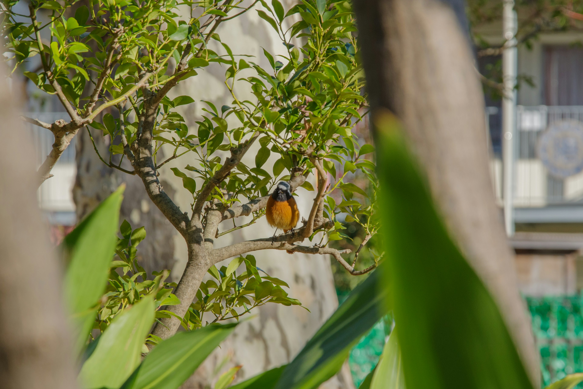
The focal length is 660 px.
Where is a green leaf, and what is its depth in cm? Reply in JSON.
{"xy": [90, 259], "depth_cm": 79.7}
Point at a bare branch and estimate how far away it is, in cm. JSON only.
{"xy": [265, 243], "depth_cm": 131.8}
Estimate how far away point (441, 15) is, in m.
0.834
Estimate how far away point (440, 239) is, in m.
0.656
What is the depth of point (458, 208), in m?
0.809
